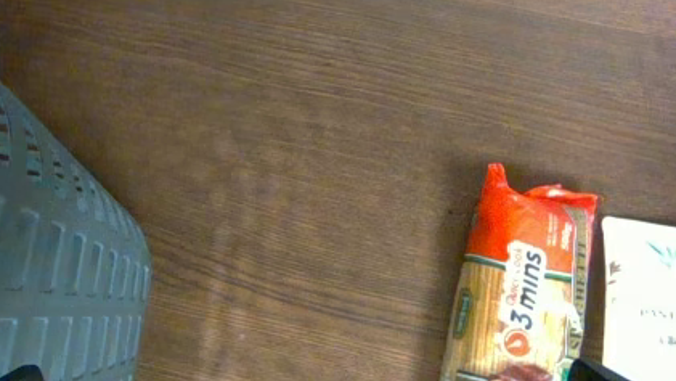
Let me check the distance from the spot at 477,36 to the spot at 450,309.
A: 9.0cm B: 5.8cm C: 14.0cm D: 21.7cm
D
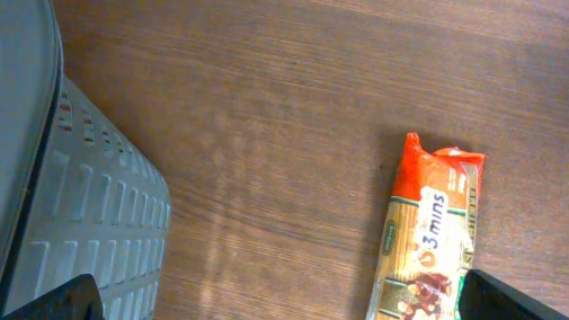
Let me check the distance from the spot at 179,310 to the spot at 415,20.
A: 13.2cm B: 23.2cm C: 40.9cm
C
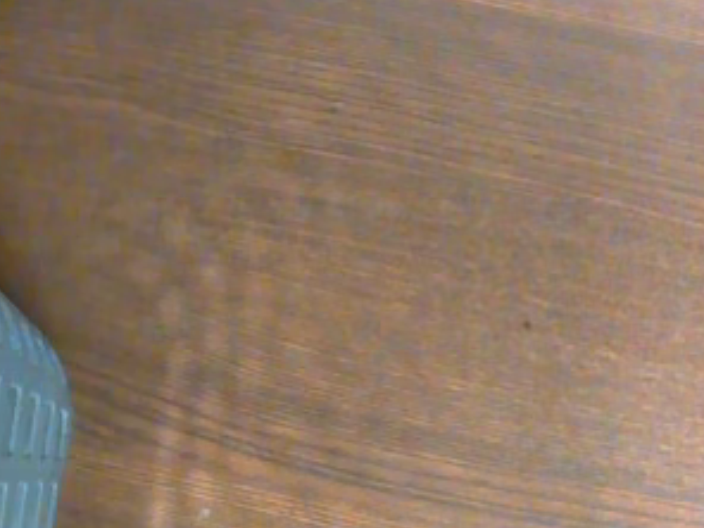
Let me check the distance from the spot at 262,105 to the spot at 455,162.
A: 22.2cm B: 45.4cm C: 5.3cm D: 10.8cm
D
